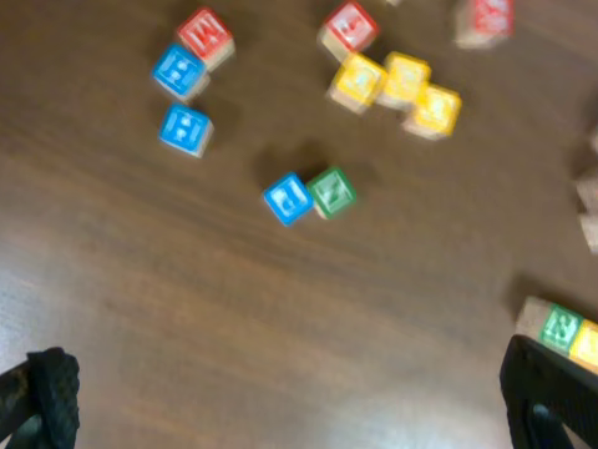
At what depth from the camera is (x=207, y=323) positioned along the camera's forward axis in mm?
347

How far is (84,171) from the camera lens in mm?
331

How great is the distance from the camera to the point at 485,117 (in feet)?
1.184

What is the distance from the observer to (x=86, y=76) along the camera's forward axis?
0.328 m

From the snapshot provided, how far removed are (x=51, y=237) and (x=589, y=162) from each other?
18.68 inches

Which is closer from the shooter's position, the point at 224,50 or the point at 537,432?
the point at 537,432

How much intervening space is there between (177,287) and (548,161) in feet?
1.129

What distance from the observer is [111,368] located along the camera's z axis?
1.118 ft

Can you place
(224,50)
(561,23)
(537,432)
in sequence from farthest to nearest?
(561,23), (224,50), (537,432)

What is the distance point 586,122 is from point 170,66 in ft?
1.181

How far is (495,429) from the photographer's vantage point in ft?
1.230

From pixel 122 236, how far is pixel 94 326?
0.268ft

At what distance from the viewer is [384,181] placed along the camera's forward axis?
0.355 meters

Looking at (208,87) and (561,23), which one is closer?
(208,87)

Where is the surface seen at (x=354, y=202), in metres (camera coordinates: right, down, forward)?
(0.047, -0.019, 0.353)

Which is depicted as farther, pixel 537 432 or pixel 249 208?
pixel 249 208

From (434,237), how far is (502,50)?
0.173 metres

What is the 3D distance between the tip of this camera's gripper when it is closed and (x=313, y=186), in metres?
0.233

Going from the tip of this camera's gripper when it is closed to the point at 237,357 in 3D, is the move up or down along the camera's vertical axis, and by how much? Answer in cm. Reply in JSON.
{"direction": "down", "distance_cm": 8.2}

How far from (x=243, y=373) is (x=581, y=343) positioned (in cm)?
28.4

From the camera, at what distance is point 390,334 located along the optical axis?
0.362m

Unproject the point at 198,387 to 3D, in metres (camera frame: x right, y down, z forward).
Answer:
(-0.088, 0.142, 0.349)

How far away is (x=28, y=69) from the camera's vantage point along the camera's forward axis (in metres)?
0.323

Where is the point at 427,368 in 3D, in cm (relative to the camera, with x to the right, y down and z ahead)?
(11.4, 12.9, 36.7)

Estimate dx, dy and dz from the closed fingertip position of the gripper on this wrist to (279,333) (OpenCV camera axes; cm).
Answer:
(-1.1, 6.1, 25.8)

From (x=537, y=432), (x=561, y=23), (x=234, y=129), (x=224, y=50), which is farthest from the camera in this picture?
(x=561, y=23)

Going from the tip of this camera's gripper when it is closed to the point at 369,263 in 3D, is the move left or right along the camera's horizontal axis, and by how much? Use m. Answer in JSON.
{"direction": "right", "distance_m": 0.067}
